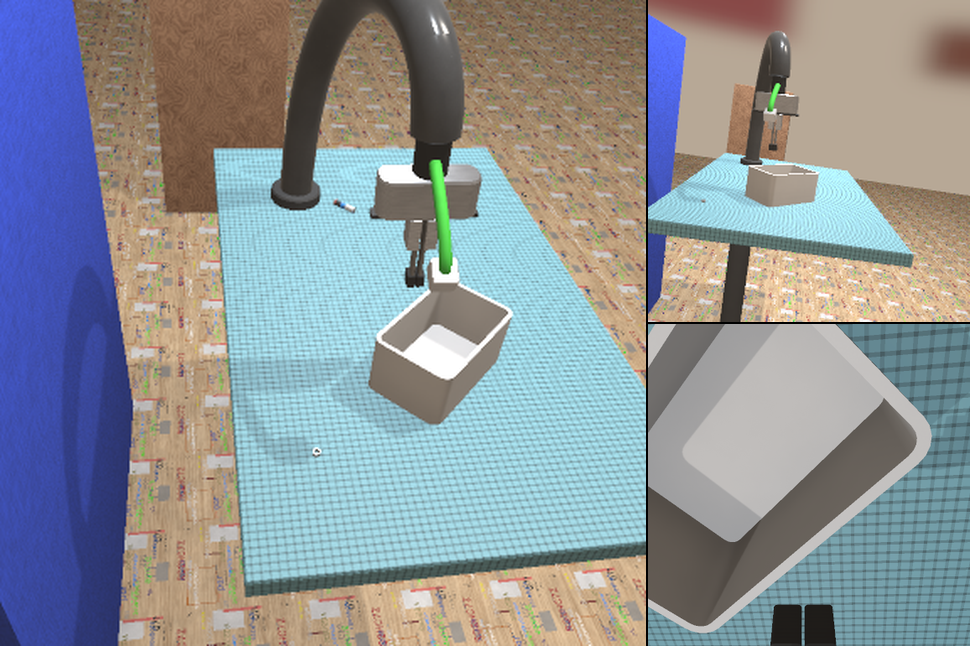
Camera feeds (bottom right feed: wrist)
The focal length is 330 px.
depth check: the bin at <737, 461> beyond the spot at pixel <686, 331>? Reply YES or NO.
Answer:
YES
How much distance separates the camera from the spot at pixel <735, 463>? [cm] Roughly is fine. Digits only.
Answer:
24
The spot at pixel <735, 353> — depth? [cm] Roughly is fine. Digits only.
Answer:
20
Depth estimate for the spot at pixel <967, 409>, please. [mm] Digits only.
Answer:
218
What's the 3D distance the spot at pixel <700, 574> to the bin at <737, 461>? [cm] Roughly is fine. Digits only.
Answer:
8
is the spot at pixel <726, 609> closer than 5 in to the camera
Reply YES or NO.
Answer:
NO
